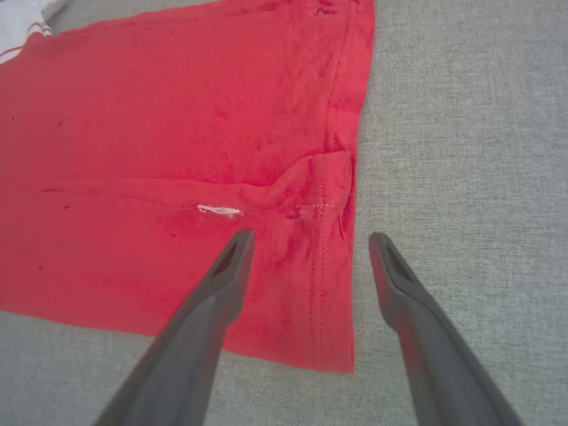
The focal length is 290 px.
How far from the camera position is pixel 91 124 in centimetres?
21.8

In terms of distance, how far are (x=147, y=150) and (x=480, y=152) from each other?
197mm

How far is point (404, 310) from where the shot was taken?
0.246 ft

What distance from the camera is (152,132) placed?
0.20 meters

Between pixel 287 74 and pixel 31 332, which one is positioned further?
pixel 31 332

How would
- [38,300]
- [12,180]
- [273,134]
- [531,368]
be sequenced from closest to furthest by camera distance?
1. [531,368]
2. [273,134]
3. [38,300]
4. [12,180]

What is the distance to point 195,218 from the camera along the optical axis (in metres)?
0.17

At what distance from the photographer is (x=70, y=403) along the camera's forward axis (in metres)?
0.19

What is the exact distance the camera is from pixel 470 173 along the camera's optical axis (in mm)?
138

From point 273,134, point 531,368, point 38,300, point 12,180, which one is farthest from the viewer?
point 12,180

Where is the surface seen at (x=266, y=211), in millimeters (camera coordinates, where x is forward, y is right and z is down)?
(159, -9, -1)

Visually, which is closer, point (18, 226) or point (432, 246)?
point (432, 246)

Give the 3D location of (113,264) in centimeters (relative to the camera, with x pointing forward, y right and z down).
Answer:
(18.5, -10.5, 3.2)

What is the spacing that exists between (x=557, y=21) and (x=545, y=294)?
0.483ft

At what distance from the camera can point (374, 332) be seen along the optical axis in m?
0.14

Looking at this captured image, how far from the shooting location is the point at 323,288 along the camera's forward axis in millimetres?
140

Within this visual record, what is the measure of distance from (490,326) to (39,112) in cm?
34.0

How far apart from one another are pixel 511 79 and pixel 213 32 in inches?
7.38

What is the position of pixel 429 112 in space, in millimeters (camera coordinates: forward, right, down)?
(151, 78, -54)

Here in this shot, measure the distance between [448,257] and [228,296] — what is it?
0.354 ft

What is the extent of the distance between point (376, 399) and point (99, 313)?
0.558ft

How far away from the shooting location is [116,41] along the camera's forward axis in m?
0.24

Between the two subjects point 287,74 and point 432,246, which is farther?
point 287,74
